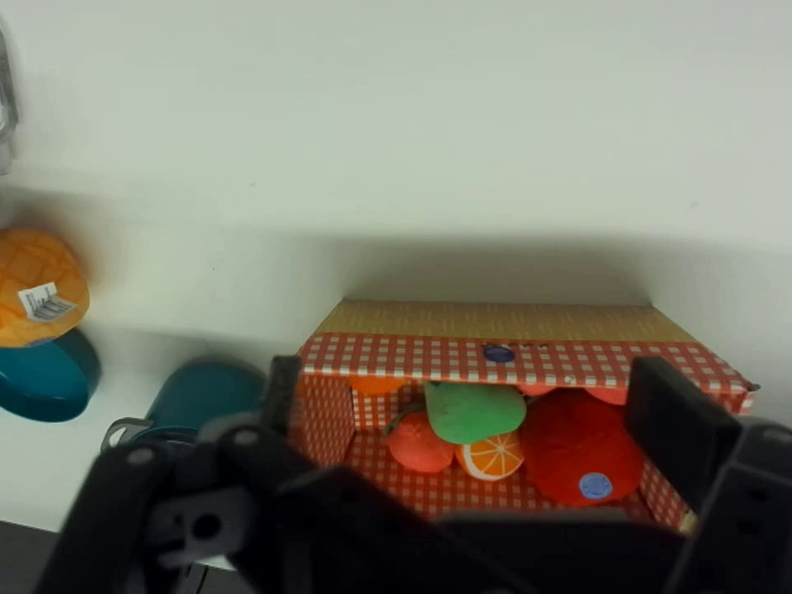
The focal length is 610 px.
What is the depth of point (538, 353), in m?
0.36
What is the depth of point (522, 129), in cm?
35.7
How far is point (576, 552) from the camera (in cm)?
8.8
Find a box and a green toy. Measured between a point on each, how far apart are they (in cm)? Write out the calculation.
Box: at (535, 347), depth ≈ 36.9 cm
Green toy: at (476, 411), depth ≈ 40.2 cm
Difference across the image ≈ 5.3 cm
Depth difference = 40.2 - 36.9 = 3.3 cm
Distance = √(difference across the image² + depth difference²) = √(5.3² + 3.3²) = 6.2 cm
